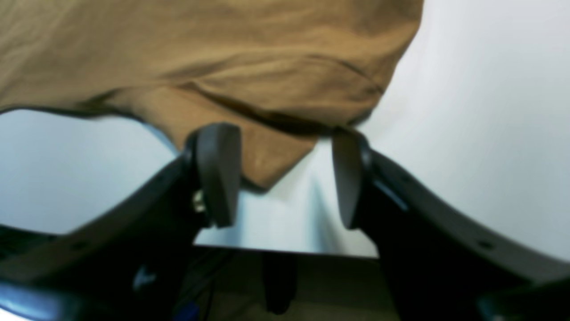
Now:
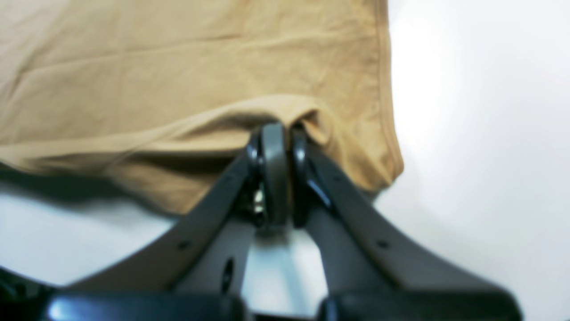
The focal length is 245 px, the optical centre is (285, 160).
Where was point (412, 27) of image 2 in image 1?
out of view
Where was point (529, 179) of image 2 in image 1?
out of view
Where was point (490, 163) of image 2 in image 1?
[536, 80]
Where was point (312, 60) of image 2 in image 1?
out of view
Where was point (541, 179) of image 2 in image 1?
out of view
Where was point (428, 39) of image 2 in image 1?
out of view
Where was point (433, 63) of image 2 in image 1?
out of view
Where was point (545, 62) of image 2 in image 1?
out of view
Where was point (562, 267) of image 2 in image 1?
out of view
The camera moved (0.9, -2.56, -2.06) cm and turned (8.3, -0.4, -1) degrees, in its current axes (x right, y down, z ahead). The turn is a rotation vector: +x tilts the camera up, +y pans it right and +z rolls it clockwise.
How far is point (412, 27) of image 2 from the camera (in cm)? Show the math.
In image 1: out of view, so can't triangulate
Depth by eye ≈ 18.4 cm
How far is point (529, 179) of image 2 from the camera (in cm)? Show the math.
In image 1: out of view, so can't triangulate
Depth by eye ≈ 15.7 cm
